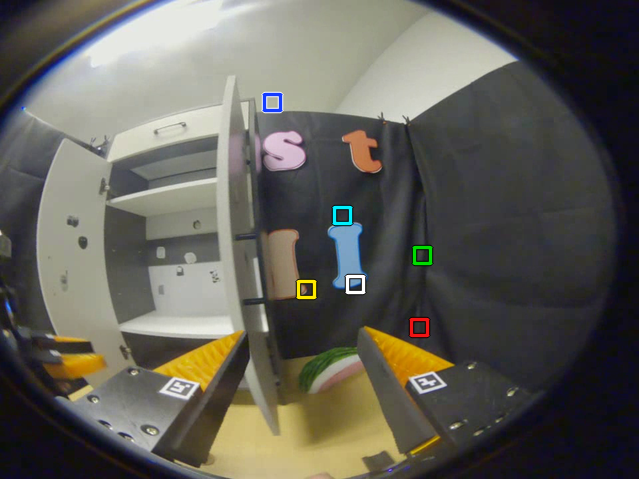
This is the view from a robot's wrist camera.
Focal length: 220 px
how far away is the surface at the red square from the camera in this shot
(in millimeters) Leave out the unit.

909

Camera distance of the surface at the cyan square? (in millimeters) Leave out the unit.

869

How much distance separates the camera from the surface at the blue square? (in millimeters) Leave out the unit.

1827

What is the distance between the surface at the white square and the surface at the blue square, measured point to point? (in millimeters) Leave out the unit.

2230

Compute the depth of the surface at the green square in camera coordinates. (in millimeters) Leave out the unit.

915

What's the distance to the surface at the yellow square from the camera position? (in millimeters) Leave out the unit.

822

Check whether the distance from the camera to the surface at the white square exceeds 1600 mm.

No.

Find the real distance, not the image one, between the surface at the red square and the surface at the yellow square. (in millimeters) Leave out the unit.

635

